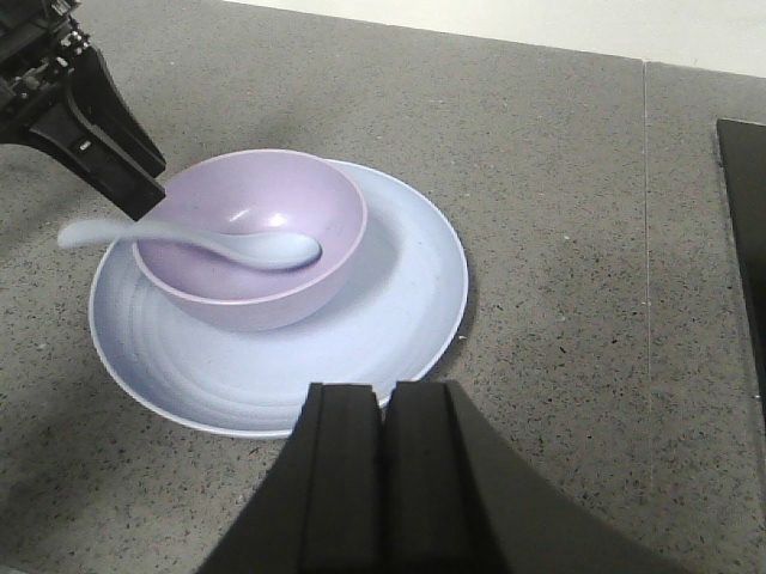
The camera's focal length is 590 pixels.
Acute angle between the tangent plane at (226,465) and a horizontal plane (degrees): 0 degrees
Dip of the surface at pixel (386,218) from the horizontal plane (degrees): 22 degrees
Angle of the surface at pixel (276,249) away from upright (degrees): 82 degrees
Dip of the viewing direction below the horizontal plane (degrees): 48 degrees
